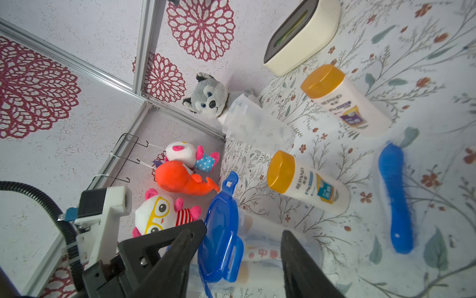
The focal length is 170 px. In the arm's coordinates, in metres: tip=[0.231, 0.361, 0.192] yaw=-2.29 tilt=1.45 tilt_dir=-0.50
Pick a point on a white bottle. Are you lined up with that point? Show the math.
White bottle: at (295, 179)
Where the gripper would land if lowered straight down: (408, 283)
Gap right in the image ≈ -0.008 m
Gap up in the image ≈ 0.076 m
Image right, in the arm's axes = (cos(yaw), sin(yaw)) = (cos(-2.29), sin(-2.29)) = (-0.659, -0.752)
Image up, in the arm's axes = (-sin(yaw), cos(yaw)) = (0.752, -0.659)
Move = gap right × image right + gap up × image up = -0.008 × (-0.659, -0.752) + 0.076 × (0.752, -0.659) = (0.062, -0.044) m
Goal = tip + move = (0.231, 0.361) + (0.062, -0.044) = (0.293, 0.317) m
Distance to move = √(0.062² + (-0.044)²) = 0.076 m
Lined up (within 0.02 m)? 0.076 ≥ 0.02, so no
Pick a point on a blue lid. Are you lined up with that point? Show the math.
Blue lid: at (222, 240)
Where the gripper would land if lowered straight down: (408, 283)
Gap right in the image ≈ -0.069 m
Gap up in the image ≈ 0.027 m
Image right, in the arm's axes = (cos(yaw), sin(yaw)) = (cos(-2.29), sin(-2.29)) = (-0.659, -0.752)
Image up, in the arm's axes = (-sin(yaw), cos(yaw)) = (0.752, -0.659)
Move = gap right × image right + gap up × image up = -0.069 × (-0.659, -0.752) + 0.027 × (0.752, -0.659) = (0.066, 0.034) m
Goal = tip + move = (0.231, 0.361) + (0.066, 0.034) = (0.297, 0.395) m
Distance to move = √(0.066² + 0.034²) = 0.074 m
Lined up (within 0.02 m)? 0.074 ≥ 0.02, so no
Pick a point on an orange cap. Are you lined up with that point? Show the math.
Orange cap: at (324, 79)
Where the gripper would land if lowered straight down: (408, 283)
Gap right in the image ≈ 0.075 m, ignoring height (the point only appears left of the landing spot because of the viewpoint)
Gap up in the image ≈ 0.132 m
Image right, in the arm's axes = (cos(yaw), sin(yaw)) = (cos(-2.29), sin(-2.29)) = (-0.659, -0.752)
Image up, in the arm's axes = (-sin(yaw), cos(yaw)) = (0.752, -0.659)
Move = gap right × image right + gap up × image up = 0.075 × (-0.659, -0.752) + 0.132 × (0.752, -0.659) = (0.050, -0.143) m
Goal = tip + move = (0.231, 0.361) + (0.050, -0.143) = (0.281, 0.218) m
Distance to move = √(0.050² + (-0.143)²) = 0.151 m
Lined up (within 0.02 m)? 0.151 ≥ 0.02, so no
